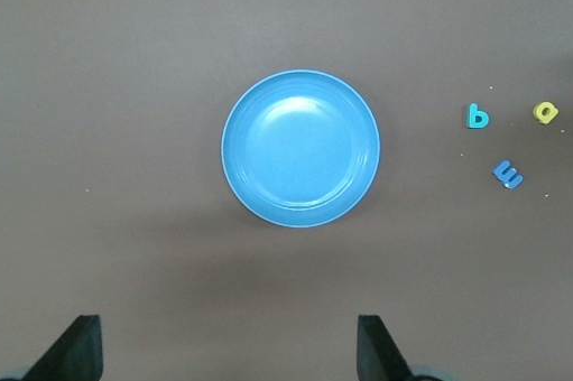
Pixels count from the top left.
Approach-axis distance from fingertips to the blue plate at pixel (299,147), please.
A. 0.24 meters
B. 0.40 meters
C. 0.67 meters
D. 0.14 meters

B.

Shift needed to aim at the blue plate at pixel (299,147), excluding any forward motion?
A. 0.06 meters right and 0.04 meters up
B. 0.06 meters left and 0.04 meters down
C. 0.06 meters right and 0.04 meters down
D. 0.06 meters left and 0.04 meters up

A.

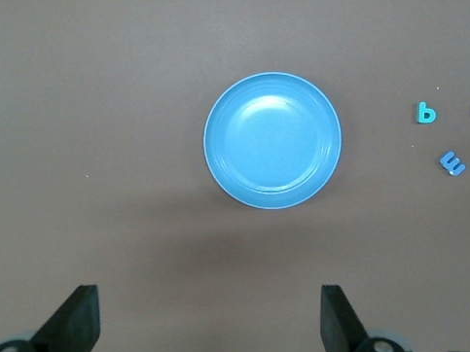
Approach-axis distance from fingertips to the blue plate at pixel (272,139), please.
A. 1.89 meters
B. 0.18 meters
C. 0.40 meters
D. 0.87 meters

C.

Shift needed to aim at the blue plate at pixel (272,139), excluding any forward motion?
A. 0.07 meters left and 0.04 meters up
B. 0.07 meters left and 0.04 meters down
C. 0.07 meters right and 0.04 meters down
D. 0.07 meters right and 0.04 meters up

D.

